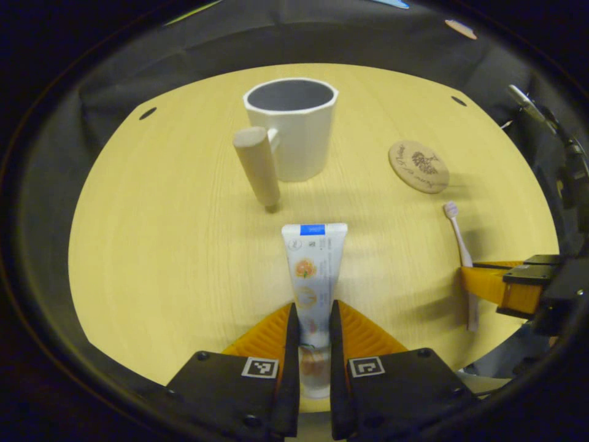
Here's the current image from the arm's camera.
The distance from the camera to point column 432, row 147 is 21.9cm.
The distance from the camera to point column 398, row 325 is 14.6cm.
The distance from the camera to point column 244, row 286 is 17.6cm.
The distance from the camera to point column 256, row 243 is 19.1cm.
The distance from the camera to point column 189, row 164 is 23.6cm.
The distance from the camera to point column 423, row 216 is 18.5cm.
